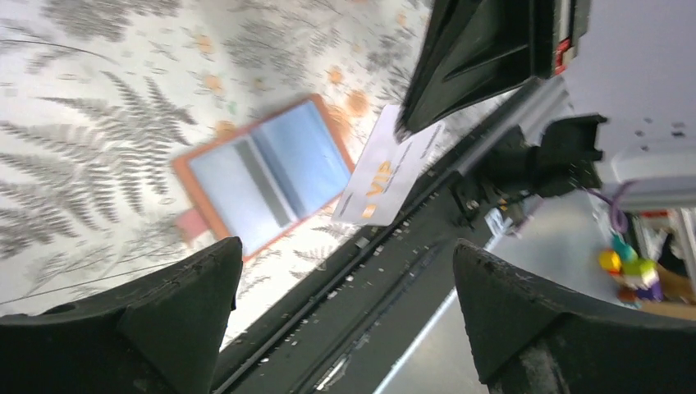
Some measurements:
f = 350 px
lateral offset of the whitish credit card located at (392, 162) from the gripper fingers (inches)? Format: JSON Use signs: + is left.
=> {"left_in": -1.2}
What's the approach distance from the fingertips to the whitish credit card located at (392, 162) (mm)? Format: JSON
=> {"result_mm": 85}
